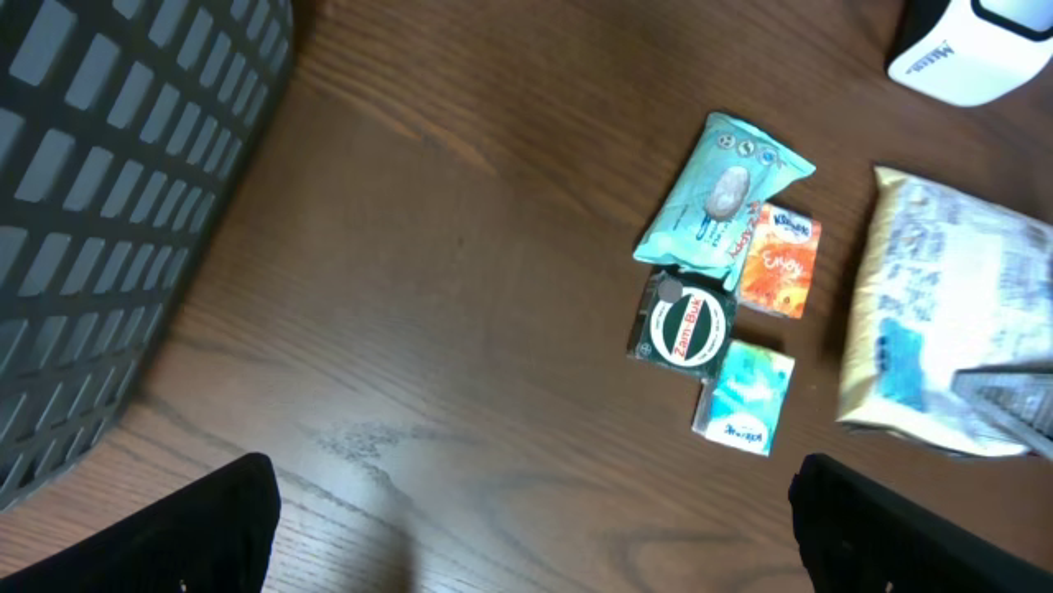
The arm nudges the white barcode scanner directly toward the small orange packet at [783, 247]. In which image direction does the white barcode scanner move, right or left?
Left.
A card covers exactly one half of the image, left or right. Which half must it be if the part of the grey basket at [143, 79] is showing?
Right.
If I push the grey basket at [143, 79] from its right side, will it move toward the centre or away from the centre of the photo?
Away from the centre.
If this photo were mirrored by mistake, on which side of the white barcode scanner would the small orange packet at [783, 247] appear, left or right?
Right.
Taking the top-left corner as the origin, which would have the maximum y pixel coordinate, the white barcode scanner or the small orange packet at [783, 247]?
The small orange packet.
